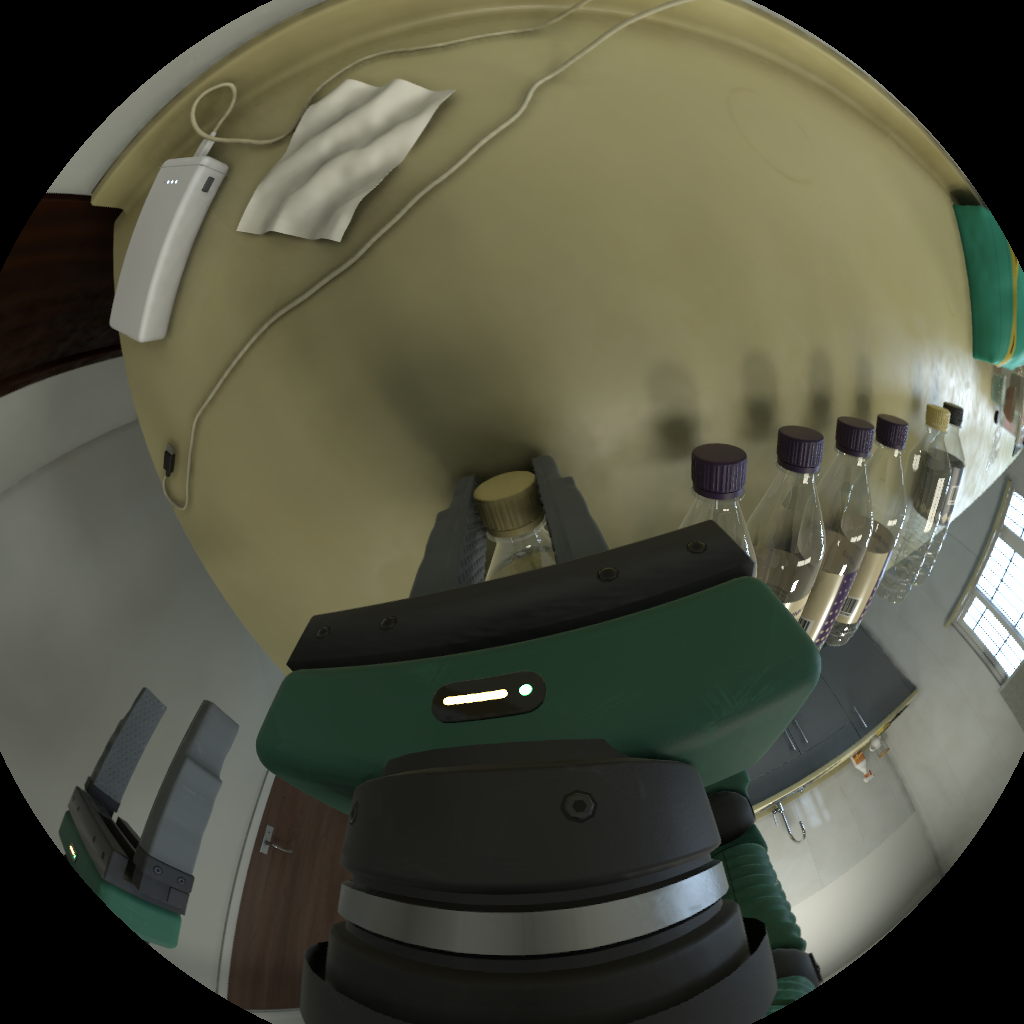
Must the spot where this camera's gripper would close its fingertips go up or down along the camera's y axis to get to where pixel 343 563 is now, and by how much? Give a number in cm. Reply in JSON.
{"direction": "down", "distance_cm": 5.0}

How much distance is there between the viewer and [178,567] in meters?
0.844

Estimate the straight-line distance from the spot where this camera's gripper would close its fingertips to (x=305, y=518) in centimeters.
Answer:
13.9

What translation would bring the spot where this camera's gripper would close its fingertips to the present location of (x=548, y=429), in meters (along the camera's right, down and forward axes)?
(0.021, -0.030, -0.006)

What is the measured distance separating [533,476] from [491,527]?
0.031 m

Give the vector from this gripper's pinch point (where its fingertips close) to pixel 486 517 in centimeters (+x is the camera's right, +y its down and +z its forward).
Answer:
(-1.0, 1.7, -3.0)

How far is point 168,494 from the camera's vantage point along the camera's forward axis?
18.3 centimetres

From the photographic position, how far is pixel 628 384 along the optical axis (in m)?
0.168

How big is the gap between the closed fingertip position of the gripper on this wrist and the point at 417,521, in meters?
0.062

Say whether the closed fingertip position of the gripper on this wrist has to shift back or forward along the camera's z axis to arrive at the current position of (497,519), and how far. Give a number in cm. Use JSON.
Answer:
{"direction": "back", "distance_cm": 3.3}

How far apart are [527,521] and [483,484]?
0.031 metres

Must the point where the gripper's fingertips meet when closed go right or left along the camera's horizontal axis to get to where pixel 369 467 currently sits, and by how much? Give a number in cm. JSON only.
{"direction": "left", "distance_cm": 8.2}

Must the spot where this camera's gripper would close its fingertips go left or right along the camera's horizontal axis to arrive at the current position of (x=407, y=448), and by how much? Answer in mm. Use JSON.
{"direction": "left", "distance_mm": 57}

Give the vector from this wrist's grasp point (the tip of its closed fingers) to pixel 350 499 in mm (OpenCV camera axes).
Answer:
(-98, 6, 9)

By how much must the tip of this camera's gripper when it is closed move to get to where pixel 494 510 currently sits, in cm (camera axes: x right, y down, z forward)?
(-0.6, 1.3, -3.5)

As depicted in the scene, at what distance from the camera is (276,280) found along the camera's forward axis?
0.129m

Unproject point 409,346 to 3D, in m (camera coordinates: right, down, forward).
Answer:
(-0.053, -0.085, 0.156)

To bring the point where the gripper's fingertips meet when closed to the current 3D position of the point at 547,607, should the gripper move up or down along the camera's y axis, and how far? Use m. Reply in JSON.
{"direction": "down", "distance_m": 0.033}

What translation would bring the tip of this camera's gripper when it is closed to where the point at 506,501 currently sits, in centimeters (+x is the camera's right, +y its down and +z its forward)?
(-0.1, 1.0, -3.9)

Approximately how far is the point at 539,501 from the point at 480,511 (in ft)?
0.091
